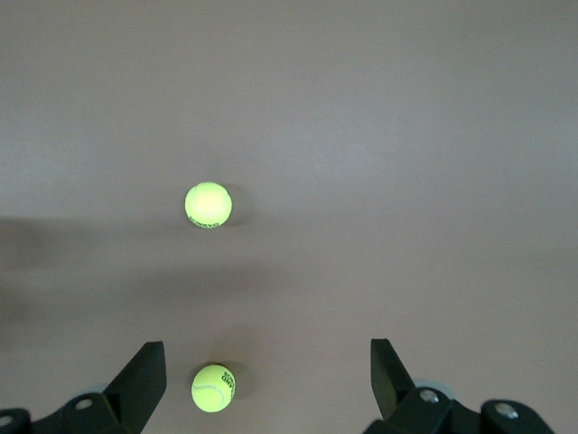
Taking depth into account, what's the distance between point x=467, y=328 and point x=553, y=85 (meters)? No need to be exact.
0.42
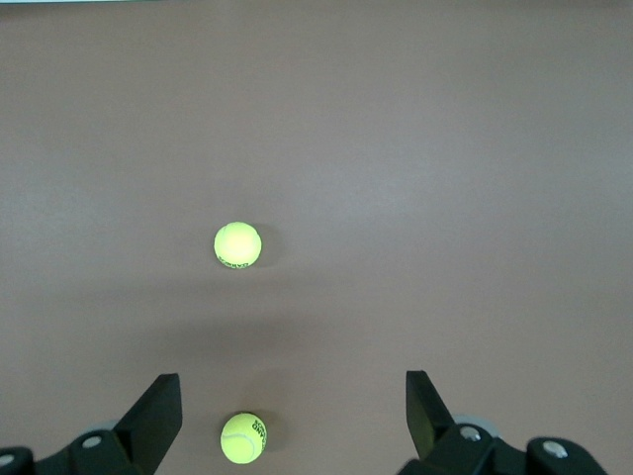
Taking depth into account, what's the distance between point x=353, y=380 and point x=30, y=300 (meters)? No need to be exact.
0.52
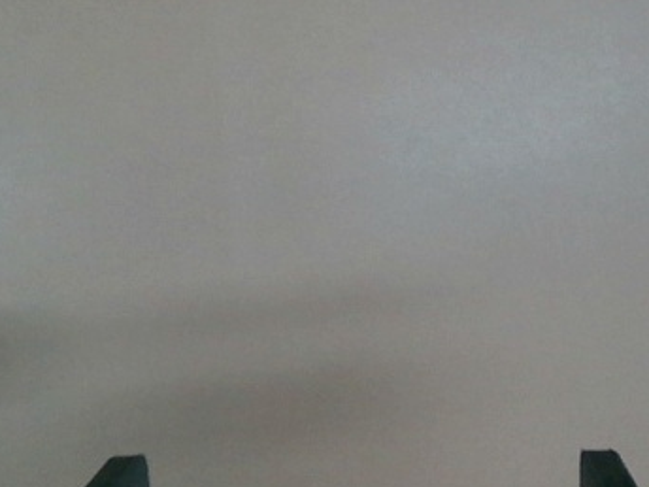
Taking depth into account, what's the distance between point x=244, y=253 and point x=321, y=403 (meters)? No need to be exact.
0.14
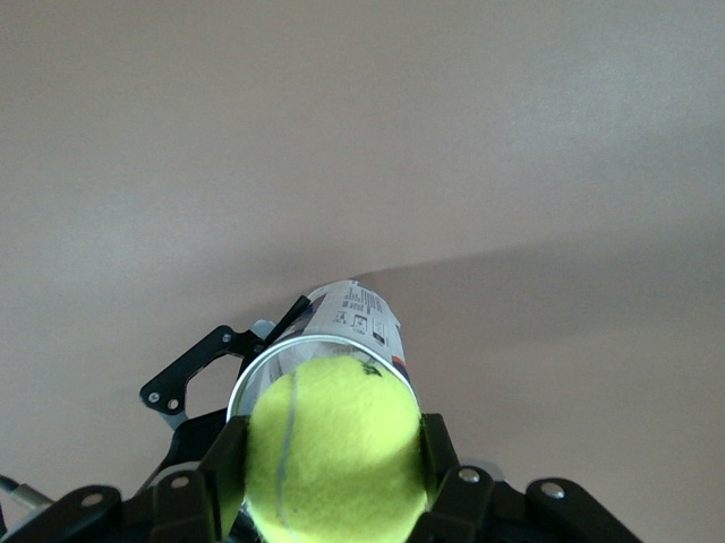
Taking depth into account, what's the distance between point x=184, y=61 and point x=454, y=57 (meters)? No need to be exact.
0.22
